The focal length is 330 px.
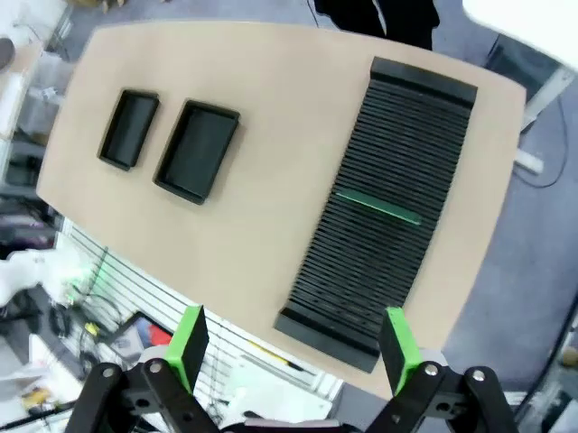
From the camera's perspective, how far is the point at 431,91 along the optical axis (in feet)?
1.48

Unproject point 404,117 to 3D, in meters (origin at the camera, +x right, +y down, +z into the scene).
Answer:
(0.186, -0.173, 0.477)

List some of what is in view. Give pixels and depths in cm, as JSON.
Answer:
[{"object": "rack", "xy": [406, 126], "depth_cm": 47.7}]

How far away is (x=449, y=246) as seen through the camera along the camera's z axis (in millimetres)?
470

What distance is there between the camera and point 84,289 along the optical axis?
909 millimetres

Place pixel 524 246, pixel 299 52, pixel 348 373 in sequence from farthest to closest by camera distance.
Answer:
pixel 524 246
pixel 299 52
pixel 348 373

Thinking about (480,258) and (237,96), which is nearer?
(480,258)

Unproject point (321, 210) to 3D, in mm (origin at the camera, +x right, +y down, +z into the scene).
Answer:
(56, -24, 541)

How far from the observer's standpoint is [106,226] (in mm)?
711

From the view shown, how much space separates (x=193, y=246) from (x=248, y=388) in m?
0.37

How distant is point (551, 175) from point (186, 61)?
1.51 metres

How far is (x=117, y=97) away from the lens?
0.72m

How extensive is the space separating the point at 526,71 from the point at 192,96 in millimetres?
1052

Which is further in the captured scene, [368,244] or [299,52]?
[299,52]

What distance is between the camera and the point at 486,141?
1.478ft

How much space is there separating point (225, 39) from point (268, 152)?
298 mm

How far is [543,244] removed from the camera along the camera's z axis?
1.12 metres

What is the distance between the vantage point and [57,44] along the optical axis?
232.3 centimetres
